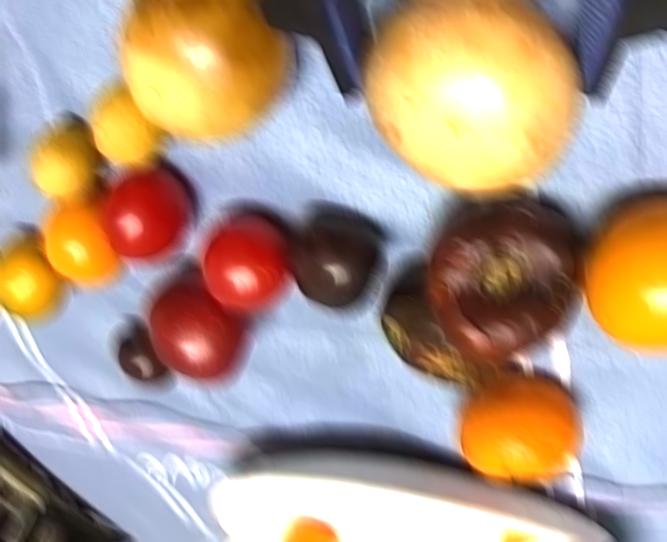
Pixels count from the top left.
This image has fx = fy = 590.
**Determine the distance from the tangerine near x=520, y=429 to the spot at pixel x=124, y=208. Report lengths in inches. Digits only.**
5.8

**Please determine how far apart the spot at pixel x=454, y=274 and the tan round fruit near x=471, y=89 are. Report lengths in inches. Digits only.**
2.2

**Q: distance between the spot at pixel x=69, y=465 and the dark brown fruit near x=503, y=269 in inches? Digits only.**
19.3

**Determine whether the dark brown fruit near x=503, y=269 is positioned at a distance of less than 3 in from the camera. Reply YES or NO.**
NO

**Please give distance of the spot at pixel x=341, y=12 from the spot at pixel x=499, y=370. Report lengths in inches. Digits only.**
4.7

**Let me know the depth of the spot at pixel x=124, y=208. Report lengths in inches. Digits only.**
7.0

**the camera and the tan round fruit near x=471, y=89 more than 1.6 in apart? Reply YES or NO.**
YES

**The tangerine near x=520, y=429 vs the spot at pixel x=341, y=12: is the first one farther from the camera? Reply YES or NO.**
YES

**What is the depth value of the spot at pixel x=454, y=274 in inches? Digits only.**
5.6

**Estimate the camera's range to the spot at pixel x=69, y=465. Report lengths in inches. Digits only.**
19.3

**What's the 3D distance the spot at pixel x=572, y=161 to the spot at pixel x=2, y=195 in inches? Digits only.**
9.4

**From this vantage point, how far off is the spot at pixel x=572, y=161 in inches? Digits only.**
5.4

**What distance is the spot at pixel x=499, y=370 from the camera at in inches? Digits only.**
6.8

